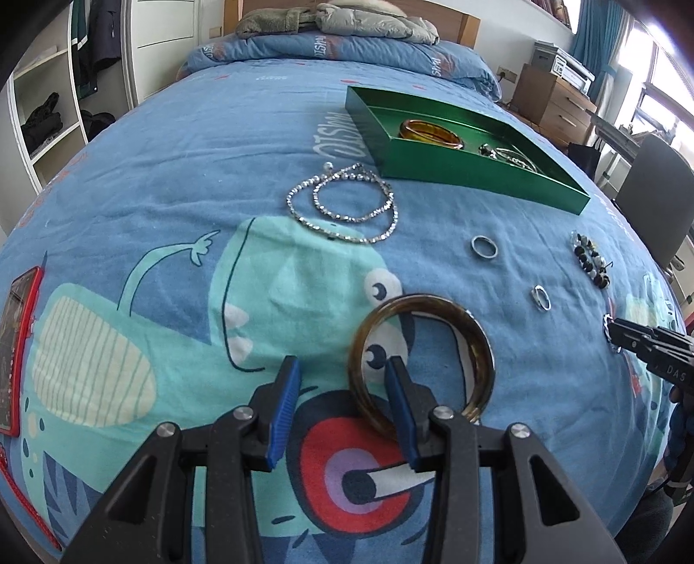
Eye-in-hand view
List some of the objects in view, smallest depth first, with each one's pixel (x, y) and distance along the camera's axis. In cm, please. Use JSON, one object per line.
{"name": "brown bangle bracelet", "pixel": [482, 357], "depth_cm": 12.3}
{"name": "silver ring", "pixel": [539, 295], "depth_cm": 15.1}
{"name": "silver bracelet", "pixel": [356, 172], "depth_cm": 19.7}
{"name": "brown bangle bracelet", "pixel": [425, 131], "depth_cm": 26.5}
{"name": "silver bracelet", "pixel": [514, 157], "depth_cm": 29.7}
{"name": "green box", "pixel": [378, 114], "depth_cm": 30.3}

